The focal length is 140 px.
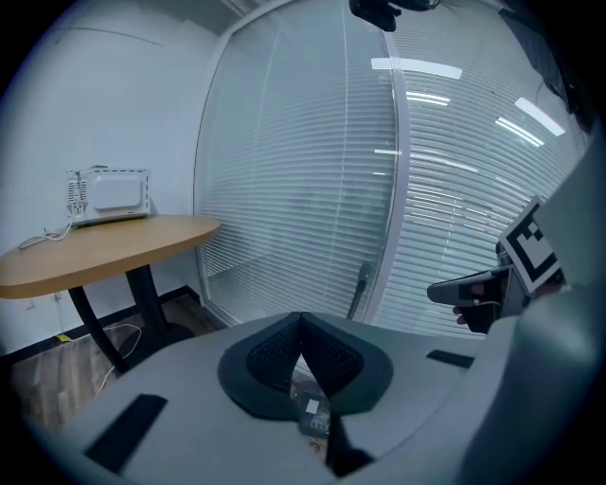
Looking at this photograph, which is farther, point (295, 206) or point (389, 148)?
point (295, 206)

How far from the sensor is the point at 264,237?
561 mm

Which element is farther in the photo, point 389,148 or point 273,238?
point 273,238

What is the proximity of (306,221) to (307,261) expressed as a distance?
142 mm

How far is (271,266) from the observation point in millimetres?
577

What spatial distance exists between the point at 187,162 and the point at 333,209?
0.934m

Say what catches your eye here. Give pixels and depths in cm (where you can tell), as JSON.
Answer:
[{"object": "handle", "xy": [363, 278], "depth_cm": 41.9}, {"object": "pan", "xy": [312, 411]}]

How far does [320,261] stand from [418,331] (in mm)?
423

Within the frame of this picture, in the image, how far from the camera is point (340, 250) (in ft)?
1.438

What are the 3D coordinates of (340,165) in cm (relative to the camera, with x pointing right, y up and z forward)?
(12.1, 23.2, 38.5)

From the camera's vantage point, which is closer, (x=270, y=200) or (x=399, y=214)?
(x=399, y=214)

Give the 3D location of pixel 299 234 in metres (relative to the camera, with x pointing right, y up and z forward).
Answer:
(0.001, 0.031, 0.490)

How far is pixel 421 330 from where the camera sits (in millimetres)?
351

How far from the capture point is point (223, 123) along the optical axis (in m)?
0.546

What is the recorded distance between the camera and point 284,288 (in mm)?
571

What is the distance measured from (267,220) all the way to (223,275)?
459 millimetres

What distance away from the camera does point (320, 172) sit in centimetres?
41.6

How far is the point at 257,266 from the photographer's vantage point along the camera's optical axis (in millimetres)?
613
